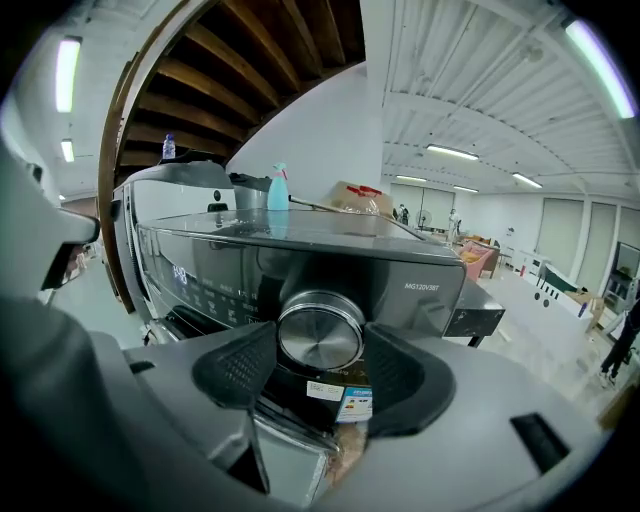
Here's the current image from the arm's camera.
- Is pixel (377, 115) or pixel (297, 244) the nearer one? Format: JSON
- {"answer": "pixel (297, 244)"}
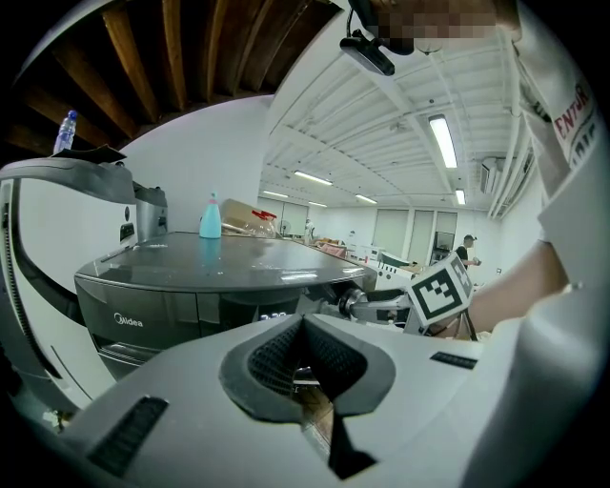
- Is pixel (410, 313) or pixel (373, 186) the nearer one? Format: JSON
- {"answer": "pixel (410, 313)"}
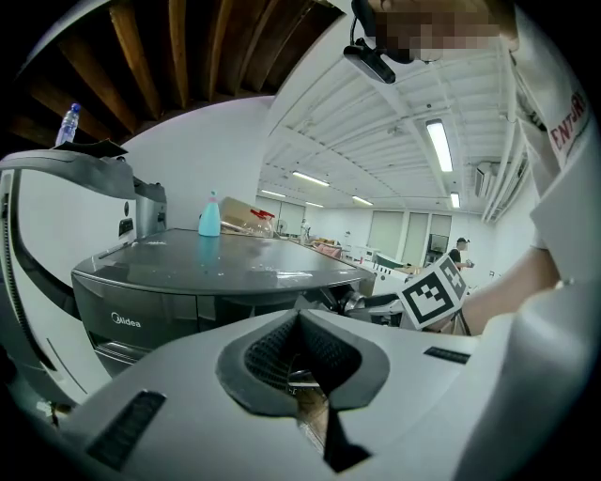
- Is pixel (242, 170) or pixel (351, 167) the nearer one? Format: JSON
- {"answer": "pixel (242, 170)"}
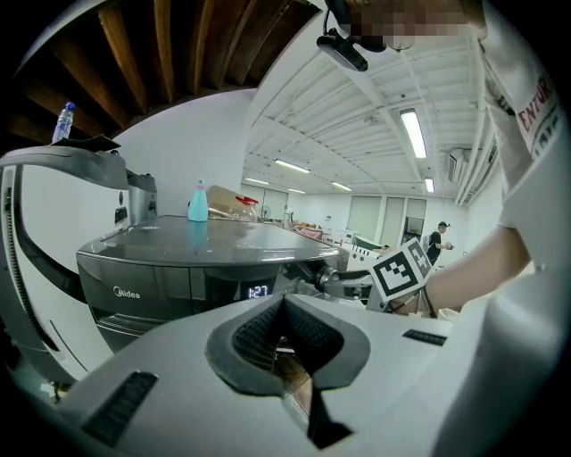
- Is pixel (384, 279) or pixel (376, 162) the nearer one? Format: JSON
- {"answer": "pixel (384, 279)"}
